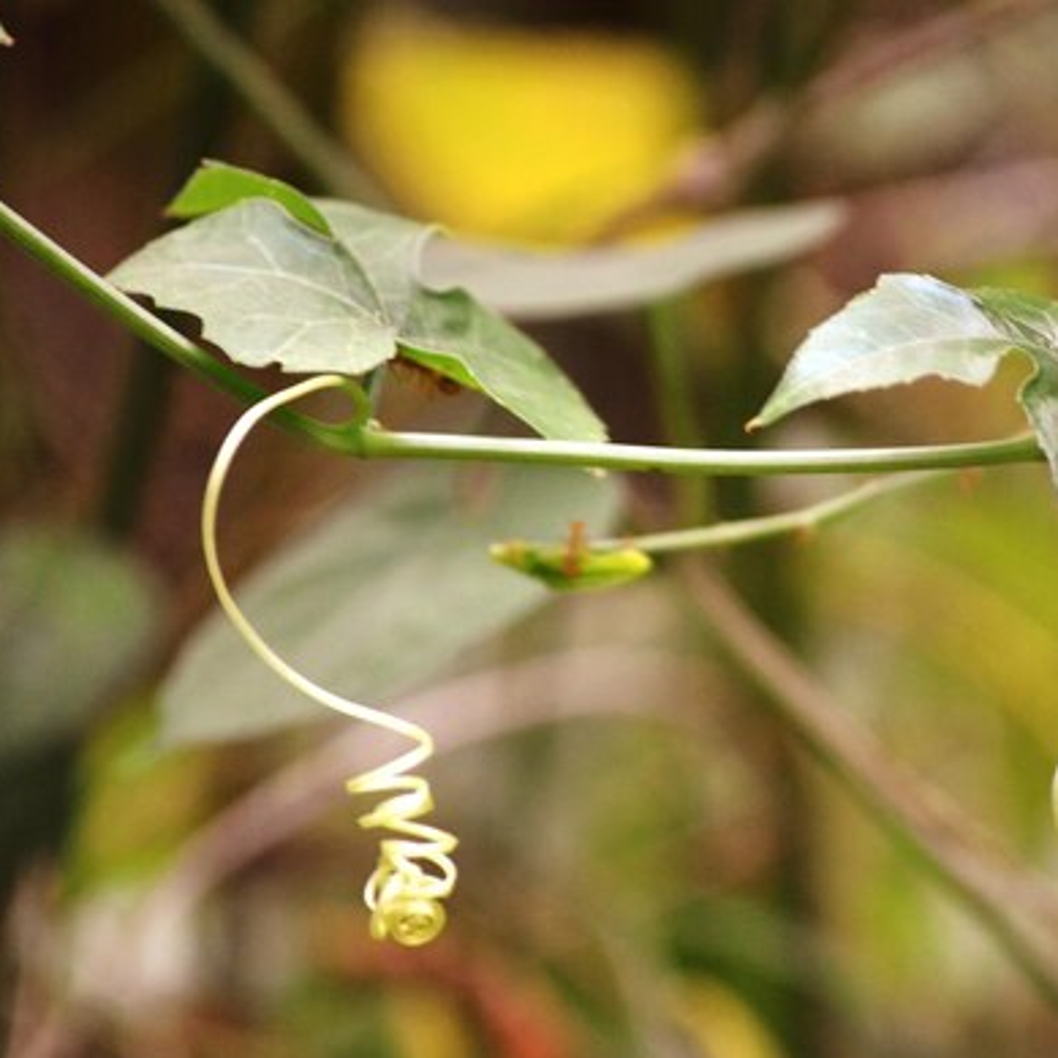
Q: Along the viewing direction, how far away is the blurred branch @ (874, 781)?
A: It's about 44.2 cm away.
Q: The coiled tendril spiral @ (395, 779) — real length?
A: 5.8 cm.
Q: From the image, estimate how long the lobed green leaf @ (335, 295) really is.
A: I make the lobed green leaf @ (335, 295) about 5.0 cm.
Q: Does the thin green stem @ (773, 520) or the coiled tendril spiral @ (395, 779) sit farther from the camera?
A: The thin green stem is deeper.
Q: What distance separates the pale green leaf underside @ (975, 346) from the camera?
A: It's about 28.1 cm away.
